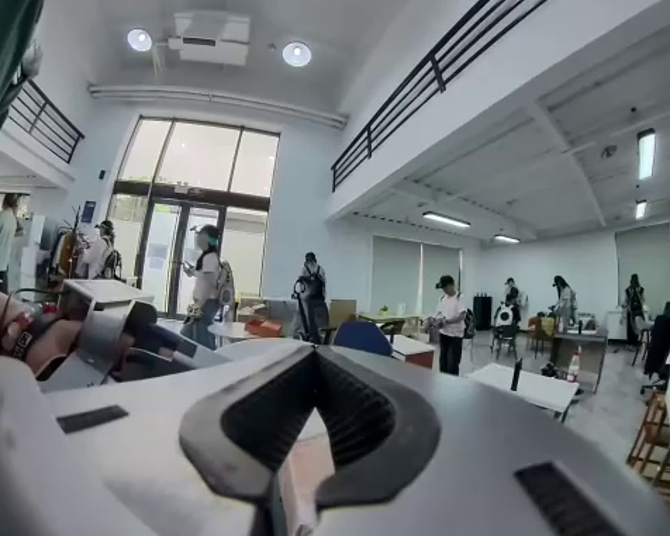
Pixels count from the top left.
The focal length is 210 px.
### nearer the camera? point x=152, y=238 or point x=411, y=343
point x=411, y=343

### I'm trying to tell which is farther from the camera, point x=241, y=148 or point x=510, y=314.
point x=241, y=148

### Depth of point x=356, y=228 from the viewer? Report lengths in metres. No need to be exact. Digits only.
4.6

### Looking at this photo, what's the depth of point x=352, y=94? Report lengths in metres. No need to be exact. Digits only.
3.3

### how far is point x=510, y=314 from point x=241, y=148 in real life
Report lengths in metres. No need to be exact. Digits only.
6.2

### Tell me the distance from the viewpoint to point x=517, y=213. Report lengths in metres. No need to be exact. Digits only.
3.4

